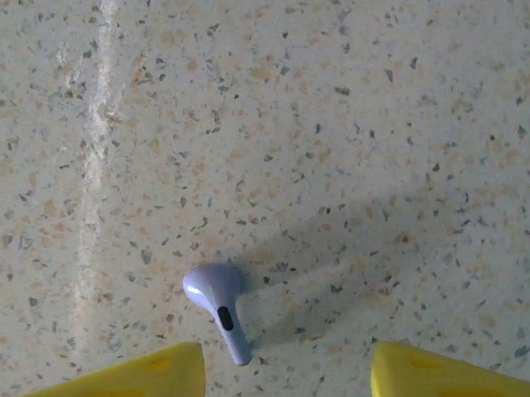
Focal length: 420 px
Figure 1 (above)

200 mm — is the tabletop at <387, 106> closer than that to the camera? yes
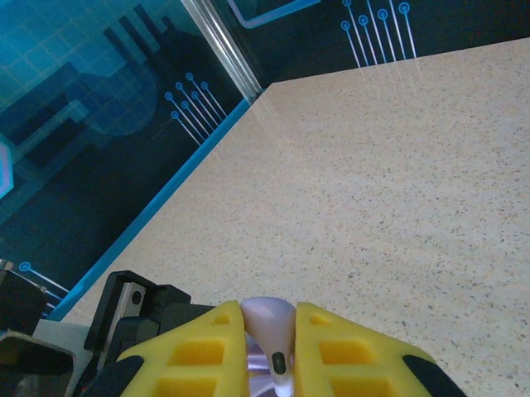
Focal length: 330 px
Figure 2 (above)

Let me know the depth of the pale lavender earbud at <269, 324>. about 83 mm
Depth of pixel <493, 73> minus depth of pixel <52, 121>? about -165 mm
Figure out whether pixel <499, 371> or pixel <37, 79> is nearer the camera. pixel <499, 371>
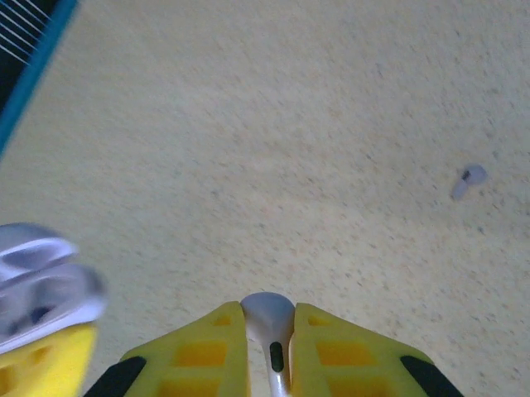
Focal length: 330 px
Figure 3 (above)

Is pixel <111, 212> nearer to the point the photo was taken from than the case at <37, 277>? no
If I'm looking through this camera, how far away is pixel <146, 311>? about 347 mm
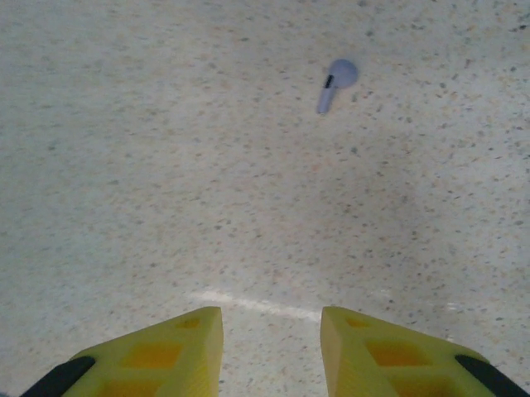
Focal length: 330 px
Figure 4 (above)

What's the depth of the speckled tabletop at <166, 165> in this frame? about 245 mm
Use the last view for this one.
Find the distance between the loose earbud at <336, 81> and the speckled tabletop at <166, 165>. about 136 mm
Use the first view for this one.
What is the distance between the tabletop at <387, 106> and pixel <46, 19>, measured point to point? about 103 mm
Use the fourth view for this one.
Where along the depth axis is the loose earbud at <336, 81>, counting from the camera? about 187 mm
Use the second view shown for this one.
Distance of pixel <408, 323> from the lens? about 278 mm
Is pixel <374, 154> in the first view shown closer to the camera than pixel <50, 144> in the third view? yes
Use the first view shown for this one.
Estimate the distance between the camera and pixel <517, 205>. about 122 mm
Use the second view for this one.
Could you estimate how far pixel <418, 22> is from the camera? about 517 mm
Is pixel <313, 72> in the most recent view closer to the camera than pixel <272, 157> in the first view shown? no
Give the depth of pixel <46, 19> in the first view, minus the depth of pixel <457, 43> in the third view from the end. -381 mm
